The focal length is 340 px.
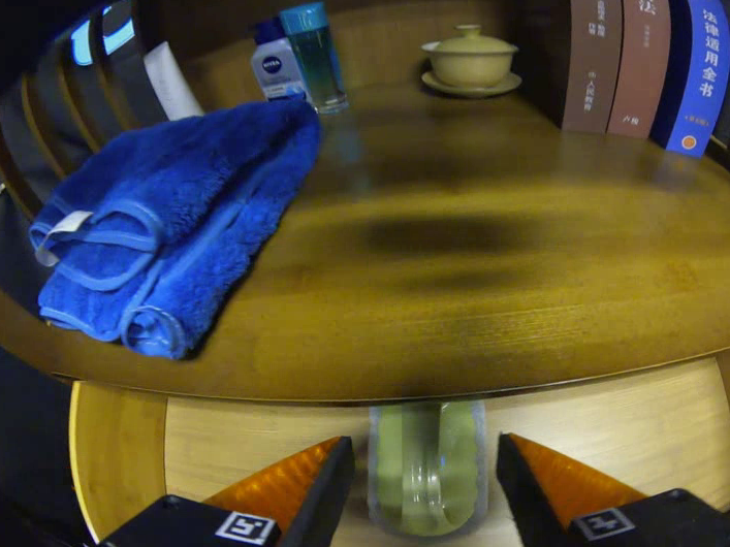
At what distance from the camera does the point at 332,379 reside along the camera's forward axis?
0.116m

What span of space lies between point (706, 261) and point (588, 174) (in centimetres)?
8.7

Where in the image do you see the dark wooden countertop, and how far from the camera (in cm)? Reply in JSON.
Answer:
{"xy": [501, 284], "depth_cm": 12.3}

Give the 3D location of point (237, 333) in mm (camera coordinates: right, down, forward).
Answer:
(-57, 29, 140)

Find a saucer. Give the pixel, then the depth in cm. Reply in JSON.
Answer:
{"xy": [471, 91], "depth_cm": 23.0}

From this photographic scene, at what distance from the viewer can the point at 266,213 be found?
0.558ft

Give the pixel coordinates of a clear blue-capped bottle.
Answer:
[316, 54]

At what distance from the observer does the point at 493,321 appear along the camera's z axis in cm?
11.4

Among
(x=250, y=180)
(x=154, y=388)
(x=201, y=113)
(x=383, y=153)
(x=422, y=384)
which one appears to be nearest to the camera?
(x=422, y=384)

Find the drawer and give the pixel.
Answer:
(634, 430)

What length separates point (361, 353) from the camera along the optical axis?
119mm

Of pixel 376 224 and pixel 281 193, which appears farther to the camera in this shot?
pixel 281 193

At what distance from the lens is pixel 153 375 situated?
0.138m

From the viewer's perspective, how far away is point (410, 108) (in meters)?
0.246

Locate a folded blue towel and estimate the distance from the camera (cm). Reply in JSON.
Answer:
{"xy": [169, 224], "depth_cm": 12.6}

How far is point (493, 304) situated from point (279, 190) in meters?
0.133

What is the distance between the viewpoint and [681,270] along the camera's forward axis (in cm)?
10.2

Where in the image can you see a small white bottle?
(274, 64)

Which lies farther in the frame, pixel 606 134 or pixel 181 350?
pixel 606 134

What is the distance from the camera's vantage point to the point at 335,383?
0.114 m

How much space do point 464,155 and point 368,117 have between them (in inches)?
4.24

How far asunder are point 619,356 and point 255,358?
5.51 inches

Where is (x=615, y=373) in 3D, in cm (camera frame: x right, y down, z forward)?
(8.5, 3.8, 8.8)
